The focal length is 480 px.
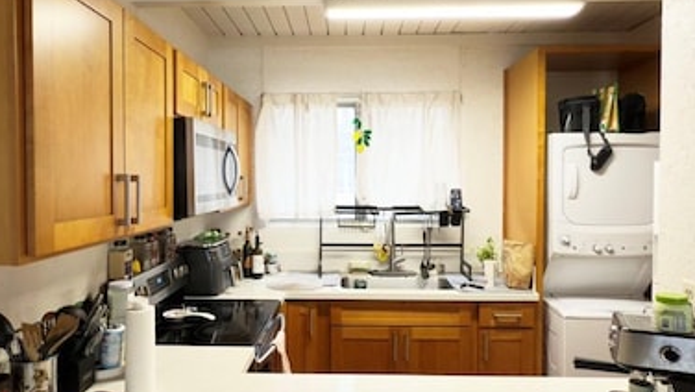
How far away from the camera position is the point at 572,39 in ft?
11.2

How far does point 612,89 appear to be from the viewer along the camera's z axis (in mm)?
2832

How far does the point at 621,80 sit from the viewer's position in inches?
134

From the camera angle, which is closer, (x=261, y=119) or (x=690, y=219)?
(x=690, y=219)

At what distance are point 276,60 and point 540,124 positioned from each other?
1.85 metres

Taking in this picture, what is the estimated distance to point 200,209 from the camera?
6.78ft

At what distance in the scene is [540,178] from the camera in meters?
2.88

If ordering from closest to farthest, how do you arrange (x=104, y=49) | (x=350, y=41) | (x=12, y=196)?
(x=12, y=196) < (x=104, y=49) < (x=350, y=41)

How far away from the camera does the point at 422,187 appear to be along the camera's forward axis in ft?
11.3

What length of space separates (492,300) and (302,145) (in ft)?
5.40

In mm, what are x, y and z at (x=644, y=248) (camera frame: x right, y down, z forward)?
(1685, 297, 2816)

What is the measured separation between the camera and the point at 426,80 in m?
3.46

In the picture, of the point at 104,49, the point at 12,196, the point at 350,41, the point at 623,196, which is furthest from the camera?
the point at 350,41

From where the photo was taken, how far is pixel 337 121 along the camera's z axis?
11.4 ft

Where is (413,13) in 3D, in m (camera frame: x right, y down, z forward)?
(0.30, -0.85, 2.24)

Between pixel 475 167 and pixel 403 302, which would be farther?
pixel 475 167

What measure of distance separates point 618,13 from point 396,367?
8.32 feet

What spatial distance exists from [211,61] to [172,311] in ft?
6.32

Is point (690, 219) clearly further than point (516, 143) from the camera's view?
No

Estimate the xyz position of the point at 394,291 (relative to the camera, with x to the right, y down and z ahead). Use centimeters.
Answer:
(28, 57, 292)

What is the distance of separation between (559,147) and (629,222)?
579mm

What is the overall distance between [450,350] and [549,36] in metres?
2.27

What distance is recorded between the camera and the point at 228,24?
10.4ft
